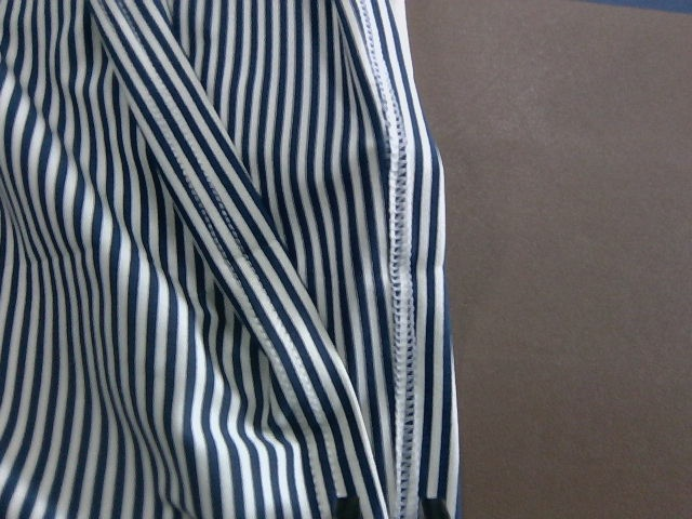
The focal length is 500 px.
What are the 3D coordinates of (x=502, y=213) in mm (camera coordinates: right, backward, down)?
(58, -186, -17)

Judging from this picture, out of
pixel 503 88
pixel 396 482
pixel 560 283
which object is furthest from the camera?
pixel 503 88

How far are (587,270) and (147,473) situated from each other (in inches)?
6.45

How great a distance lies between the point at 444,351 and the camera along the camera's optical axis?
0.166 metres

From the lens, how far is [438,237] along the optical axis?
0.167m

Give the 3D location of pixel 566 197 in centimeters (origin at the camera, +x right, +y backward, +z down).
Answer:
(8.2, -18.7, -2.3)

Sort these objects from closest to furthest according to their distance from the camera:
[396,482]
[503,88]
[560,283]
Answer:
[396,482] → [560,283] → [503,88]

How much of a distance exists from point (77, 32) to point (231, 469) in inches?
6.95

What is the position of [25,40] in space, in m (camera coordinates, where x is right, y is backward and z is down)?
(-0.130, -0.201, -0.088)

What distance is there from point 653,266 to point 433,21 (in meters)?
0.131

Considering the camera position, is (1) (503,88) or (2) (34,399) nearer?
(2) (34,399)

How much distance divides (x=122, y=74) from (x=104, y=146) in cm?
2.8

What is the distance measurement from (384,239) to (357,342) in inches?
1.39

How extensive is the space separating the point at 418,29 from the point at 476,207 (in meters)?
0.082

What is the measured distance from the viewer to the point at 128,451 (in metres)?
0.161

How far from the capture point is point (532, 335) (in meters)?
0.173

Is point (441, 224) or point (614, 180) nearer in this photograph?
point (441, 224)

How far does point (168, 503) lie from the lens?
0.508ft

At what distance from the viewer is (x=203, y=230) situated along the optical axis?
6.78 inches

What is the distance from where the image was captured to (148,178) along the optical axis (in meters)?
0.187

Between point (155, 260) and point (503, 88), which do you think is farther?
point (503, 88)

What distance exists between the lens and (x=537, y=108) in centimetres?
19.8

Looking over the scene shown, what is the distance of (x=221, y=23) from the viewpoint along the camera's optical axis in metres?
0.200
